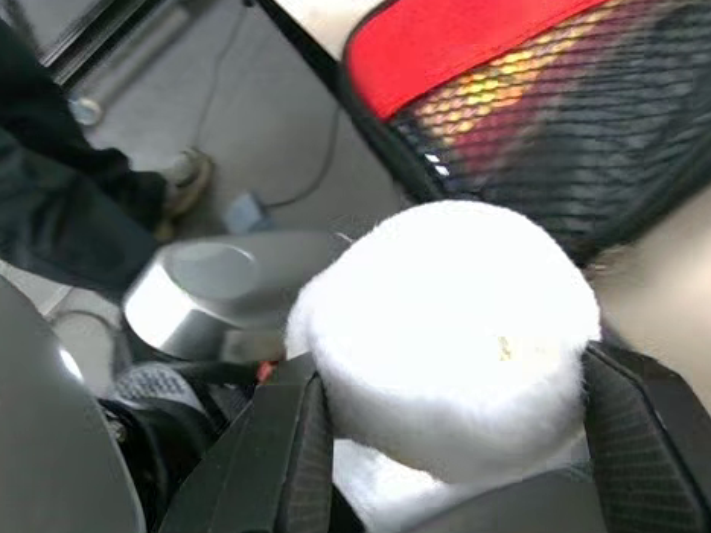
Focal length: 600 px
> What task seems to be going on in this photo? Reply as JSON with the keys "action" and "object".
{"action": "grasping or moving", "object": "fluffy white item"}
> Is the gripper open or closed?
The gripper is partly open, with its fingers spread around an object.
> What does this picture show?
A wrist or gripper camera view shows a fluffy white object between two dark gripper fingers, with a red and black mesh bag nearby and a person's leg and shoe in the background.
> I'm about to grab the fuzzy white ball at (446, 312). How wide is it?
1.8 inches.
